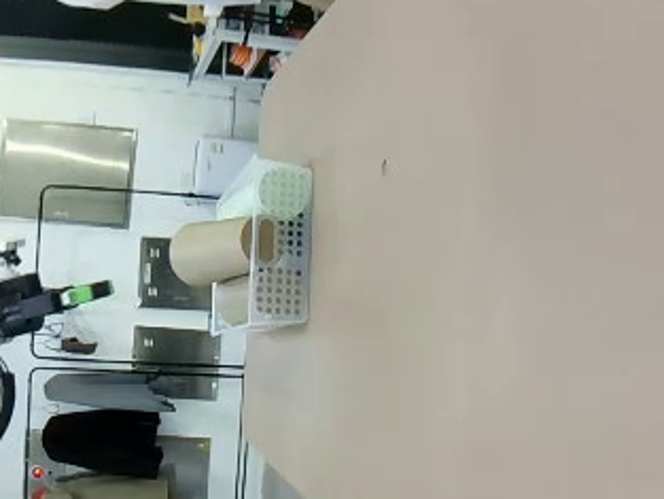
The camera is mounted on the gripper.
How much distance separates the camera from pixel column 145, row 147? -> Roughly 4.267 meters.
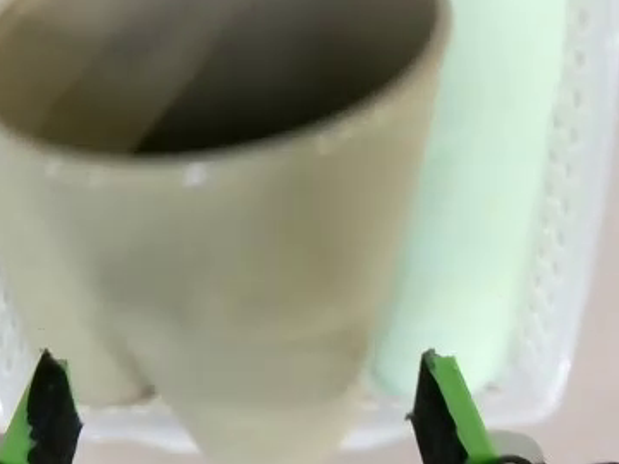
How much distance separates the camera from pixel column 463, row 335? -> Roughly 0.194 meters.
